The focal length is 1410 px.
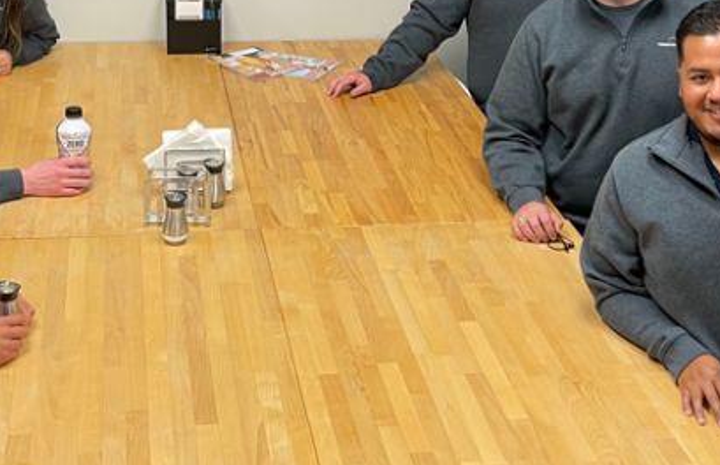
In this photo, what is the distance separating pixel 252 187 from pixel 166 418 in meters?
1.25

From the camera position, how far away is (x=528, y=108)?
12.8ft

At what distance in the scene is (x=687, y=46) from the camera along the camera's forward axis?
9.90 ft

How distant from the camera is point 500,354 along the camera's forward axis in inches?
119

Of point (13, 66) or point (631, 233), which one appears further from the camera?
point (13, 66)

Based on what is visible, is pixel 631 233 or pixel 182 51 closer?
pixel 631 233

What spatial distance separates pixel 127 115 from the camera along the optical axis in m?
4.47

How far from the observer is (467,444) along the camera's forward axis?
2691mm

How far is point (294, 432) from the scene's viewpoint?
2712 mm

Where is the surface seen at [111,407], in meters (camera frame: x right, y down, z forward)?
(-0.49, 0.35, 2.78)

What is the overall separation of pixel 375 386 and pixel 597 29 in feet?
4.50

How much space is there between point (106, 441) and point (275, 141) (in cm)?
174

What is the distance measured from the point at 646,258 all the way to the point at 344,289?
0.71 m

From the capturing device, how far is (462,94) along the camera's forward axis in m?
4.74

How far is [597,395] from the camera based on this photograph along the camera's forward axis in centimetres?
287

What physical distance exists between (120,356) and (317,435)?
1.70 ft

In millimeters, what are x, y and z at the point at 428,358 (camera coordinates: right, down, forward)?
(146, 268, 3007)

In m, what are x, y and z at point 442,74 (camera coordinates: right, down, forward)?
(0.29, -0.55, 4.97)

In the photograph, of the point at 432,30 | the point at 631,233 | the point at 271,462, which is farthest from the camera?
the point at 432,30

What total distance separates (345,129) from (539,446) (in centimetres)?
189

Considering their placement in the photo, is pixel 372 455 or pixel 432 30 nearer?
pixel 372 455

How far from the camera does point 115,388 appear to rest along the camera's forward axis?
285cm

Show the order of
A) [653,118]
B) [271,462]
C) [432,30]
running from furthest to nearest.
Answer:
[432,30]
[653,118]
[271,462]
